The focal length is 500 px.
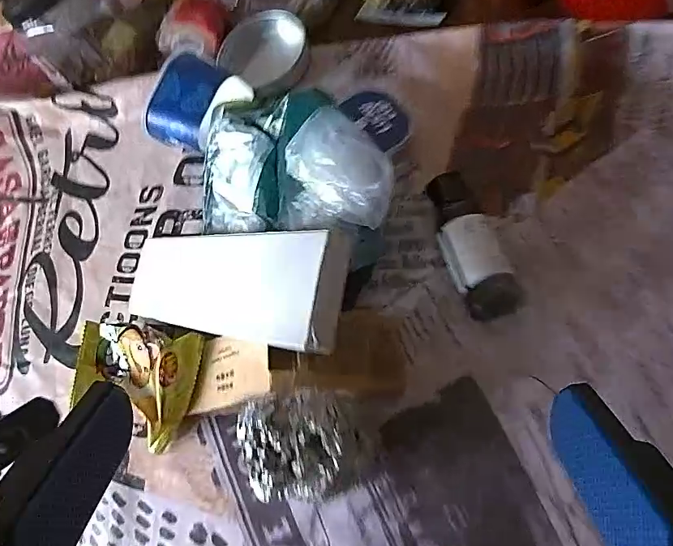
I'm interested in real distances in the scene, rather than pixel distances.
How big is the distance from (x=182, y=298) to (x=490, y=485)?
7.23 inches

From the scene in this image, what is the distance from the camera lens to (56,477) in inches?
2.95

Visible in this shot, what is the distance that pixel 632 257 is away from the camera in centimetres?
22.5

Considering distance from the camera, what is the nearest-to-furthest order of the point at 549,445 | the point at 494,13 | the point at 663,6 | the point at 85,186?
the point at 549,445 < the point at 663,6 < the point at 494,13 < the point at 85,186

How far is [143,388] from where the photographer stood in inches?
10.51

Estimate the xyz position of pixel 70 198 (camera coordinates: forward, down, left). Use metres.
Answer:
(0.385, -0.062, 0.229)

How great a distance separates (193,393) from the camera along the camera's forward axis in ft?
0.86

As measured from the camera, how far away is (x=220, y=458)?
25.3cm

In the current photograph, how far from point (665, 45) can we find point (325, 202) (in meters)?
0.24

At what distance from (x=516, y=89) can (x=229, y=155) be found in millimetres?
182

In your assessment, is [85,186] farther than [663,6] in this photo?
Yes

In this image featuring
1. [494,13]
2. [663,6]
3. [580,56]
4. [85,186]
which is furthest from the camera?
[85,186]

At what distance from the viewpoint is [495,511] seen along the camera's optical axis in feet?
0.66

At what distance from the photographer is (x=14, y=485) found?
0.07 metres

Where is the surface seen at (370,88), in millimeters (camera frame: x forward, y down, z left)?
(321, -124, -23)

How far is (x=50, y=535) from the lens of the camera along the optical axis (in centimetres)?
7.0

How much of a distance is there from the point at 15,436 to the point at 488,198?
262 mm

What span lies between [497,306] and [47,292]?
32.9cm

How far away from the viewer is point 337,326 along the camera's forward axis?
0.759 ft

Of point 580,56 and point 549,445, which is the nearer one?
point 549,445

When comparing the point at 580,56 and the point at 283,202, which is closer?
the point at 283,202

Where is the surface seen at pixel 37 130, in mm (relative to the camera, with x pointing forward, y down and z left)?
(400, -133, 284)

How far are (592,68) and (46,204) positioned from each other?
1.485 feet
